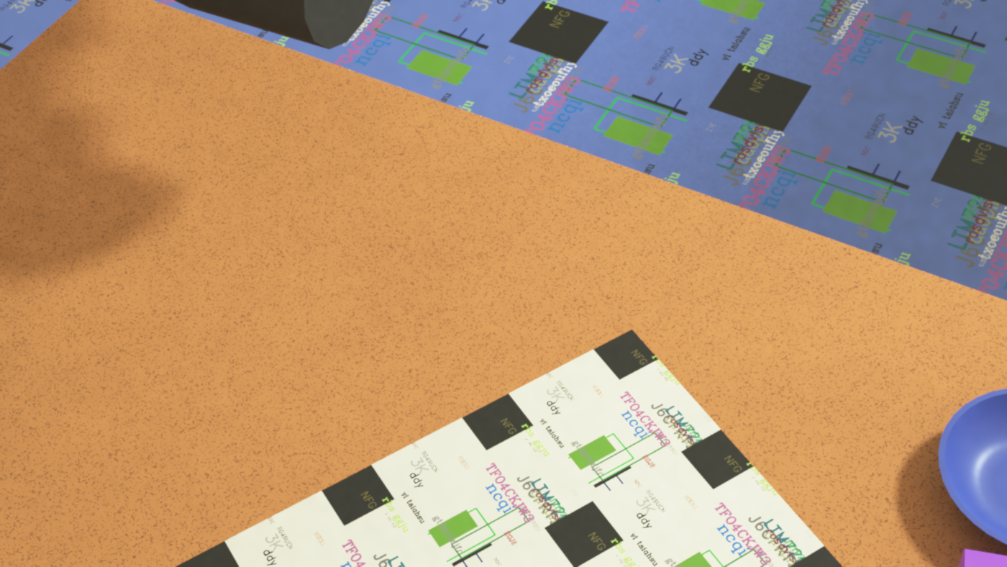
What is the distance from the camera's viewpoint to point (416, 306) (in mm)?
851

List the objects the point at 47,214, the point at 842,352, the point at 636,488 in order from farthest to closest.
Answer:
the point at 47,214, the point at 842,352, the point at 636,488

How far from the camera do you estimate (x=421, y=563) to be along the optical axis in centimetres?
74.2

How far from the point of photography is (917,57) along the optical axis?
209.9 cm

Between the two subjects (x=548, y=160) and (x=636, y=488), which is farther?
(x=548, y=160)

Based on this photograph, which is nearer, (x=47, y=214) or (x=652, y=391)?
(x=652, y=391)

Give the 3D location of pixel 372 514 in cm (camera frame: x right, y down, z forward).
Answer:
(-6.6, 11.6, 76.2)

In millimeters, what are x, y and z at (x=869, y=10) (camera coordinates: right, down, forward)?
(526, -392, 2170)

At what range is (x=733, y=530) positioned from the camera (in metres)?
0.746

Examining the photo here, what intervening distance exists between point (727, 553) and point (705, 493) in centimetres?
3.6

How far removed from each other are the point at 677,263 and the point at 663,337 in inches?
2.18

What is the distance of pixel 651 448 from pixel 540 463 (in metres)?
0.058

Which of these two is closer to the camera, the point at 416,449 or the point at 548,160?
the point at 416,449

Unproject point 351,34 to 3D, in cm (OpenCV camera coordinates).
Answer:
(-8.4, -13.8, 83.5)

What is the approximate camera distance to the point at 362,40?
2179mm

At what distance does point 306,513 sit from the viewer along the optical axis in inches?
30.07

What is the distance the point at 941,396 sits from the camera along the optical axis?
2.603ft

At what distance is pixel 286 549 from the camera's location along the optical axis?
750mm

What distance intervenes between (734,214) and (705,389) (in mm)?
130

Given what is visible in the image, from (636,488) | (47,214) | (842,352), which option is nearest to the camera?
(636,488)

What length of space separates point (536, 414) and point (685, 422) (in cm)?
7.8

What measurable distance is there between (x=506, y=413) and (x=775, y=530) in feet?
0.500

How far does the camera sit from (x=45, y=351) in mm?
842
